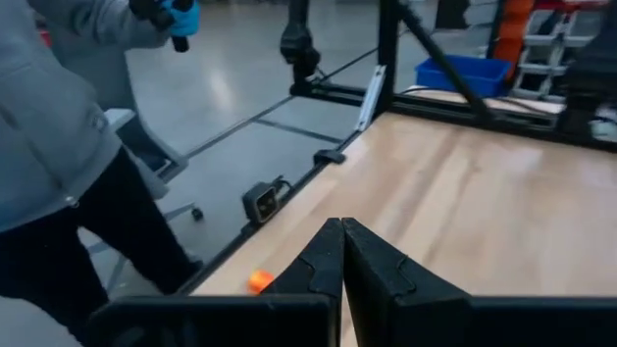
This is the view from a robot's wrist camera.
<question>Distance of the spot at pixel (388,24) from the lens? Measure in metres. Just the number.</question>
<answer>0.646</answer>
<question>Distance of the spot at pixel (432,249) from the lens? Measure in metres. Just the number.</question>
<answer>0.409</answer>
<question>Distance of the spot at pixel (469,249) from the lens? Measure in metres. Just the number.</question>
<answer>0.403</answer>
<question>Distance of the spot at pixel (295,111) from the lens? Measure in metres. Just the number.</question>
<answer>2.973</answer>
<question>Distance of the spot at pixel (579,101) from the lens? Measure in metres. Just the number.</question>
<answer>0.544</answer>
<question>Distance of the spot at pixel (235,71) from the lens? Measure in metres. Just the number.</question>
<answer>4.142</answer>
